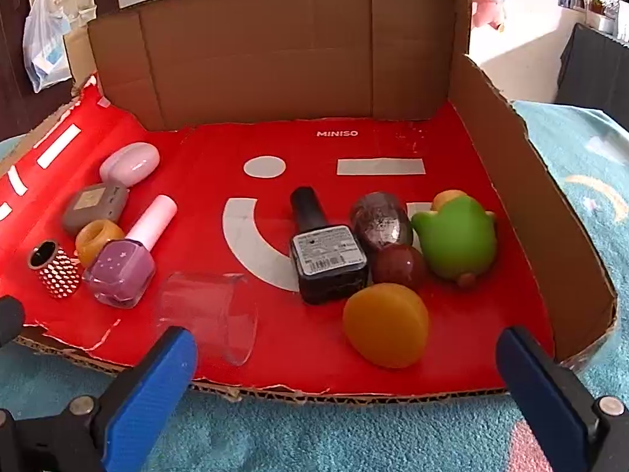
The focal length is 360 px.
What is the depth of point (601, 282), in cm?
9.5
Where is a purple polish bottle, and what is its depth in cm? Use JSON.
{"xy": [118, 278], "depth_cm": 16.2}
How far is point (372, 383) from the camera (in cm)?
14.3
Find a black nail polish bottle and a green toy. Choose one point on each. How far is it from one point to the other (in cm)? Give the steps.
Black nail polish bottle: at (329, 259), depth ≈ 17.1 cm
Green toy: at (457, 232), depth ≈ 17.0 cm
Gap in the image plane ≈ 6.3 cm
Depth gap = 17.1 - 17.0 = 0.1 cm
Distance = √(gap in the image plane² + depth gap²) = √(6.3² + 0.1²) = 6.3 cm
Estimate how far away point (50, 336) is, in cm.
12.8
